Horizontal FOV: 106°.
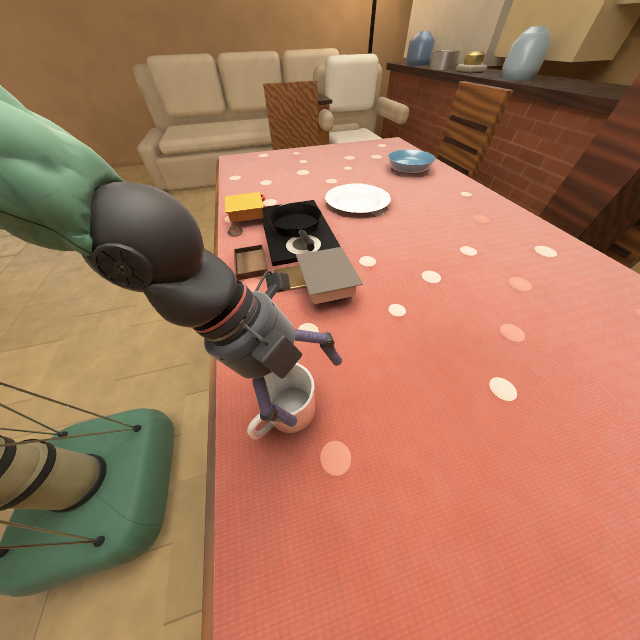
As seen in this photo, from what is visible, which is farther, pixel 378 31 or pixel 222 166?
pixel 378 31

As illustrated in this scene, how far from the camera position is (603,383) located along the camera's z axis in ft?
1.513

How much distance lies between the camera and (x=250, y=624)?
0.281 meters

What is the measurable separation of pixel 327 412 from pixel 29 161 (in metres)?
0.434

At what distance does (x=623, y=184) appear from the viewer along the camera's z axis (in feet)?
2.539

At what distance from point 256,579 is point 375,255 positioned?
732 millimetres

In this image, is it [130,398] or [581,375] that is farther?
[130,398]

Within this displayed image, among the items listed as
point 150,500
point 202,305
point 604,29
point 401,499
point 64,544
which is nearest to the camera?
point 202,305

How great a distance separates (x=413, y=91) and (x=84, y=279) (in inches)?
152.80

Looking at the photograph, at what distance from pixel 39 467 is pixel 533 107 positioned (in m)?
3.173

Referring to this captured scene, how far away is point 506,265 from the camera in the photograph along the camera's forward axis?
0.695 metres

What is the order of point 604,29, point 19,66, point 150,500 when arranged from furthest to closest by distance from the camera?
point 19,66
point 604,29
point 150,500

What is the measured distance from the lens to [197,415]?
1.202 m

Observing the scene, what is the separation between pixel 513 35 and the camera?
2029 millimetres

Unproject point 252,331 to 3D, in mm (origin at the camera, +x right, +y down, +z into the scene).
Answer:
(-60, 10, 213)

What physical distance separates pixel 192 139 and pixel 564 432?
3656mm

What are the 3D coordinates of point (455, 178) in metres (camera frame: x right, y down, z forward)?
(0.630, -0.658, 1.106)

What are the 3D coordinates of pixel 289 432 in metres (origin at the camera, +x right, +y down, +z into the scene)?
(-0.052, 0.193, 0.408)

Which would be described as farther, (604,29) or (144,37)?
(144,37)

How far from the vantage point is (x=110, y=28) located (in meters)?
2.663

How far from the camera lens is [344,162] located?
4.170 feet

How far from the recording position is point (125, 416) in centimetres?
100.9

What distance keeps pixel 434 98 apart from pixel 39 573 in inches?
162.27
